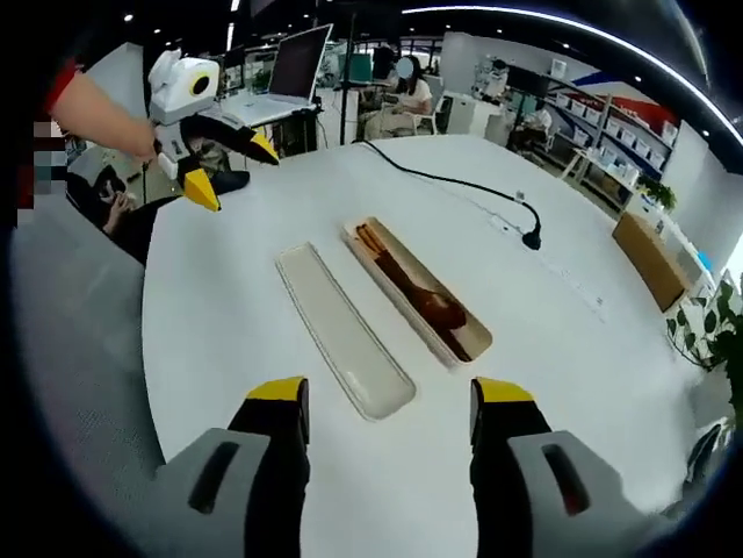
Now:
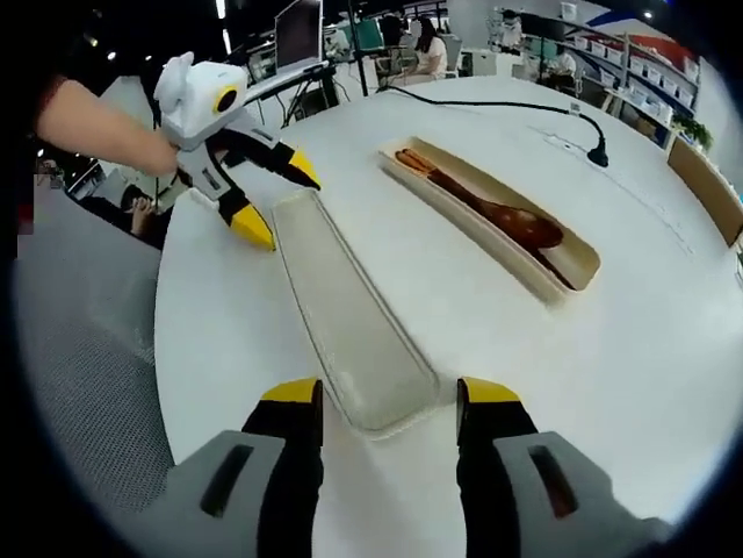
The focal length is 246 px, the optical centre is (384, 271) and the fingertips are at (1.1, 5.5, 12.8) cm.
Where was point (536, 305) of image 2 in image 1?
[441, 368]
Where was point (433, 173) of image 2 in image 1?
[382, 254]
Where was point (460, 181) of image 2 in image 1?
[401, 265]
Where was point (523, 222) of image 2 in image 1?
[438, 308]
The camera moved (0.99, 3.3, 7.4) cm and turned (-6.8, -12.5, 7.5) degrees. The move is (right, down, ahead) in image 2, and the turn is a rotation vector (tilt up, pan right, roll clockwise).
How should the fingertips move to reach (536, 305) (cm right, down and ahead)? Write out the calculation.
Match in image 1: (441, 368)
Lens distortion: too large to triangulate
Depth by eye ≈ 13.9 cm
Right of the camera ≈ 10.0 cm
Down from the camera ≈ 2.2 cm
From the fingertips = (right, down, depth) - fingertips = (10.0, 2.2, 13.9) - (1.1, 5.5, 12.8) = (8.9, -3.3, 1.1) cm
Between the fingers? no
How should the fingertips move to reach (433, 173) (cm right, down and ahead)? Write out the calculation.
Match in image 1: (382, 254)
Lens distortion: too large to triangulate
Depth by eye ≈ 22.3 cm
Right of the camera ≈ 4.7 cm
Down from the camera ≈ -9.5 cm
From the fingertips = (right, down, depth) - fingertips = (4.7, -9.5, 22.3) - (1.1, 5.5, 12.8) = (3.6, -15.0, 9.5) cm
Between the fingers? no
